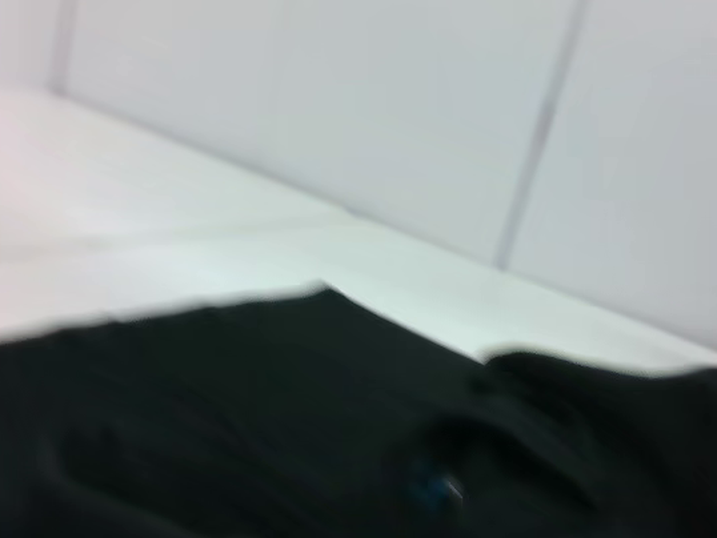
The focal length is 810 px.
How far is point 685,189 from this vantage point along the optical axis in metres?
0.882

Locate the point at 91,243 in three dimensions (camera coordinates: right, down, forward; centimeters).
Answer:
(-21.9, -2.1, 66.2)

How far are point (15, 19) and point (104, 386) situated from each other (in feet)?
3.134

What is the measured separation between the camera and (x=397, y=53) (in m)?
1.027

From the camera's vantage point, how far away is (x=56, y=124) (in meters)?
1.102

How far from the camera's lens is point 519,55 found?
3.099 feet

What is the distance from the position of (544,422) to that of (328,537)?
0.212m

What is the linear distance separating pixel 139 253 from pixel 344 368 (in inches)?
8.98

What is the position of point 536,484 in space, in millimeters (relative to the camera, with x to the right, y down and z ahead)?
(99, 120, 460)

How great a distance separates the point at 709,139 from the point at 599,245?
15.9 centimetres

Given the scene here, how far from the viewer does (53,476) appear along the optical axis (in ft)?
1.129

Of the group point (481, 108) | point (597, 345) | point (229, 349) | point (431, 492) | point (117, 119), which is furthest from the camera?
point (117, 119)

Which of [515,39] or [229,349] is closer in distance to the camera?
[229,349]

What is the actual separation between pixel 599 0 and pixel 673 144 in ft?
0.576

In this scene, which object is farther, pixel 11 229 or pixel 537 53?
pixel 537 53

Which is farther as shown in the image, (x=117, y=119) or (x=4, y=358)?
(x=117, y=119)

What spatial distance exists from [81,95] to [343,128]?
0.481m

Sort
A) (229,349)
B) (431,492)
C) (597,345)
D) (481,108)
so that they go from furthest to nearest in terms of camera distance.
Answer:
(481,108)
(597,345)
(229,349)
(431,492)

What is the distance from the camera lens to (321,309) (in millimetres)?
646

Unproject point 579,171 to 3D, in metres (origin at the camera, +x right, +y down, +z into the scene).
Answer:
(0.249, -0.111, 0.931)

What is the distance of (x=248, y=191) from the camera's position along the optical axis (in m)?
1.034

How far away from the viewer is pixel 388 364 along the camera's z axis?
22.43 inches

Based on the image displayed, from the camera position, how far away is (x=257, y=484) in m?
0.383
